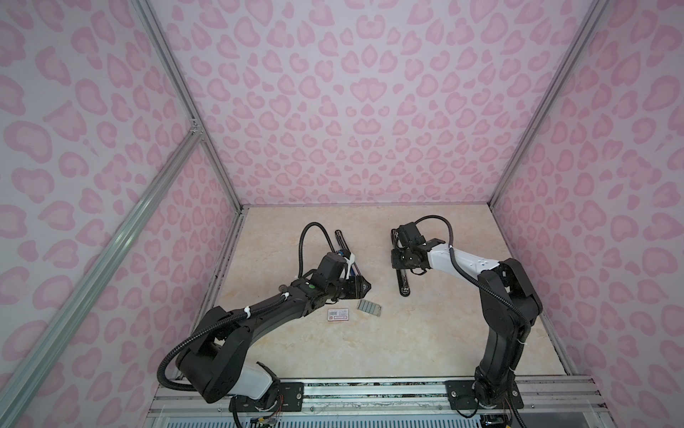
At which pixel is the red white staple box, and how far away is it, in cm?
(333, 314), 88.8 cm
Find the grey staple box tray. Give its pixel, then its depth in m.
(369, 307), 0.918 m
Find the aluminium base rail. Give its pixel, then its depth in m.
(312, 402), 0.744 m
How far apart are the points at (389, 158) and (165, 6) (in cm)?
80.6
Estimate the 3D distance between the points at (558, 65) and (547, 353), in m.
0.90
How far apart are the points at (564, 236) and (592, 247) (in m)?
0.10
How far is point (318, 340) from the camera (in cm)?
84.9
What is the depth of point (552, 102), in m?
0.88
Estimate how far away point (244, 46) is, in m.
0.79
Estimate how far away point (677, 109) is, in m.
0.57
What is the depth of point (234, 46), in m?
0.78
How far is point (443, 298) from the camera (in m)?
0.94
